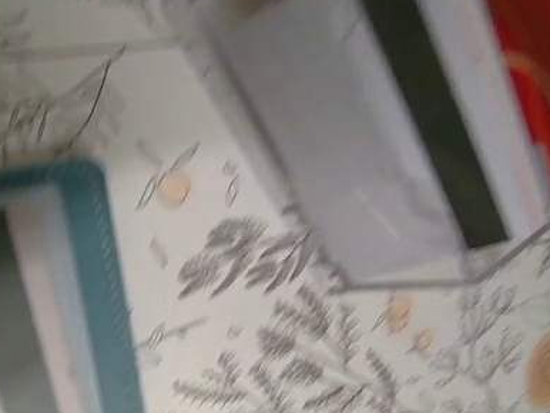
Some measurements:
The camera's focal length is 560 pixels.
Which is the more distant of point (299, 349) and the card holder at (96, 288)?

Point (299, 349)

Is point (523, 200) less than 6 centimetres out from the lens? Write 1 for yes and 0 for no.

0

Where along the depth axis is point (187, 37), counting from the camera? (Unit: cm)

15.5 centimetres

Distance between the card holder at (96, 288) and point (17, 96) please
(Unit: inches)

2.0 inches

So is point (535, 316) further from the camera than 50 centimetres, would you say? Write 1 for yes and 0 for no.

0

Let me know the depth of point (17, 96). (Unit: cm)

13.2 centimetres

